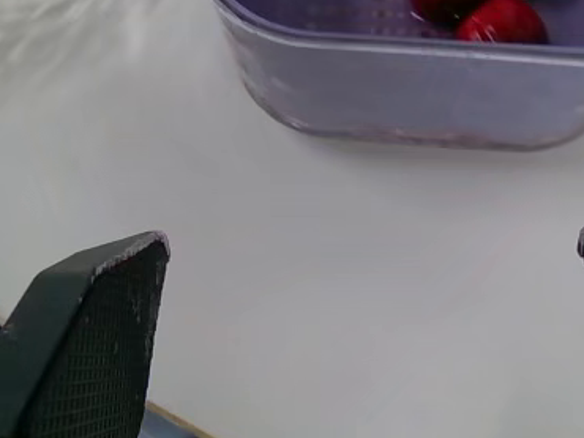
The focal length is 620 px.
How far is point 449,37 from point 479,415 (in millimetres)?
136

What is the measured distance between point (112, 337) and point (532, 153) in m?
0.18

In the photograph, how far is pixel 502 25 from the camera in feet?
0.69

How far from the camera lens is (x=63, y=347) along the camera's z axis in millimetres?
65

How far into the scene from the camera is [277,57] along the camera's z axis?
0.17 metres

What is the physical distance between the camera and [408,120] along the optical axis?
20.1 centimetres

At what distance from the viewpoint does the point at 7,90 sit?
254mm

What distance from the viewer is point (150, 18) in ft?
0.85

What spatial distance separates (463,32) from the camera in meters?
0.22

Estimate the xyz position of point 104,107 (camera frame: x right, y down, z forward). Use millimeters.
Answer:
(-74, -44, 247)

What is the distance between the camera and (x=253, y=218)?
0.23 m

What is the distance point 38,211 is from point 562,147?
0.19 m

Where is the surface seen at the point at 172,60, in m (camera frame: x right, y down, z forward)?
(-0.048, -0.064, 0.250)

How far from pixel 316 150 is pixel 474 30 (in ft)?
0.23

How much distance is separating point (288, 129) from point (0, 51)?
0.13 m

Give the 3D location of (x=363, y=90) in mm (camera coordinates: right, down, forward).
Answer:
(21, -38, 183)

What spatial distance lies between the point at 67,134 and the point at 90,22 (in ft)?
0.17

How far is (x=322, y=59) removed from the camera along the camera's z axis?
0.545 ft
